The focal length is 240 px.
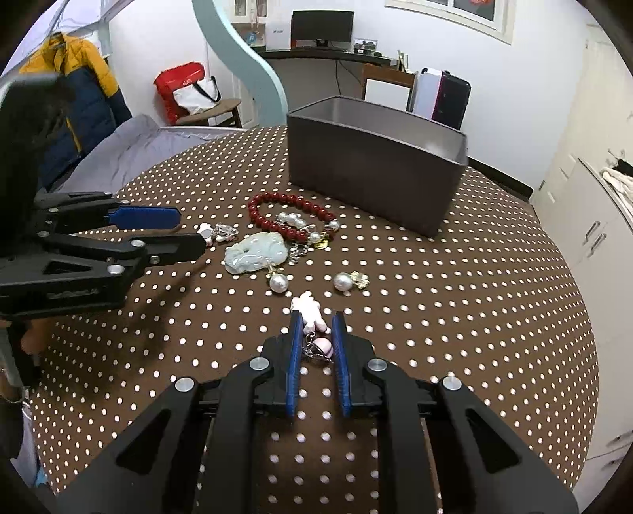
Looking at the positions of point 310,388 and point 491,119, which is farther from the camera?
point 491,119

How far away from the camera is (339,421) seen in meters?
0.10

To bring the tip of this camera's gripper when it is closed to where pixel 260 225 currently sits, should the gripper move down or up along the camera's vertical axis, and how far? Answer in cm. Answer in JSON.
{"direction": "up", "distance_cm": 6.0}

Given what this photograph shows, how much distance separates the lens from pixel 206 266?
0.505ft

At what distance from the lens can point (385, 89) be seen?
1134 millimetres

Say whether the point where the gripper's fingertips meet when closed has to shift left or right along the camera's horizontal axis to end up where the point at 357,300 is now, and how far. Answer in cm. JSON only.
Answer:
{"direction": "right", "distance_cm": 2.3}

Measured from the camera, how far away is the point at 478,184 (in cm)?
24.3

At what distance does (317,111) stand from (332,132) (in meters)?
0.07

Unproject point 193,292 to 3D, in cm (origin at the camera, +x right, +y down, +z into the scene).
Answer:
(-7.7, 2.1, 14.1)

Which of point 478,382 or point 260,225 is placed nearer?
point 478,382

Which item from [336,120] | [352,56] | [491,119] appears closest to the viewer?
[336,120]

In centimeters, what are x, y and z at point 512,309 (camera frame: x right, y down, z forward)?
(14.7, 3.8, 13.6)

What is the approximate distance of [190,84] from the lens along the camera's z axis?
115.4cm

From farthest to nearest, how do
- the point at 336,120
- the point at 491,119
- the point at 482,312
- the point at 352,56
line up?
the point at 491,119
the point at 352,56
the point at 336,120
the point at 482,312

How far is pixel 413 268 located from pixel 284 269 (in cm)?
8.7

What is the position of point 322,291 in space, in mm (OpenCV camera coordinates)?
(4, 20, 146)

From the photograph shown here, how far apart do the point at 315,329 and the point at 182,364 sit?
3.01 inches

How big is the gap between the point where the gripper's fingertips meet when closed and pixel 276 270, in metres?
0.04

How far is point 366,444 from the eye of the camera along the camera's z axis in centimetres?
9.0

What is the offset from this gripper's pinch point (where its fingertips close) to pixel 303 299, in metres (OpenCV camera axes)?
(-0.008, -0.014, 0.003)

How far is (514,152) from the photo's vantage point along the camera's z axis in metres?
1.44

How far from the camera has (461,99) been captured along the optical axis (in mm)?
1030

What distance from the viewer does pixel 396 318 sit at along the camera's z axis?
0.14 m

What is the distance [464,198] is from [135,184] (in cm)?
37.5

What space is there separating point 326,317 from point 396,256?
0.225 feet

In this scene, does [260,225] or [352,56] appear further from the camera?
[352,56]

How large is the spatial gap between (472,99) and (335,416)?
7.194ft
